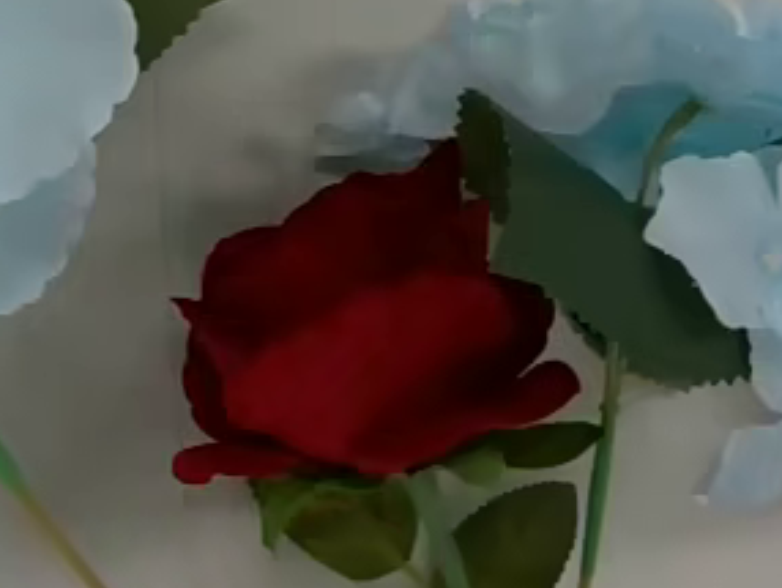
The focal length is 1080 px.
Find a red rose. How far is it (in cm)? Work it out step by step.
Pixel: (367, 337)
Opposite edges: (296, 208), (396, 475)
Size in the image = sqrt((396 - 296)^2 + (475 - 208)^2) = 285 px
Actual size ≈ 6.0 cm
Depth = focal length * actual size / size in the image = 1080 * 6.0 / 285 = 22.7 cm
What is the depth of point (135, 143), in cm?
26.1
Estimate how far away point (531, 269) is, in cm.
18.6
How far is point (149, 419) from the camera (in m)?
0.257
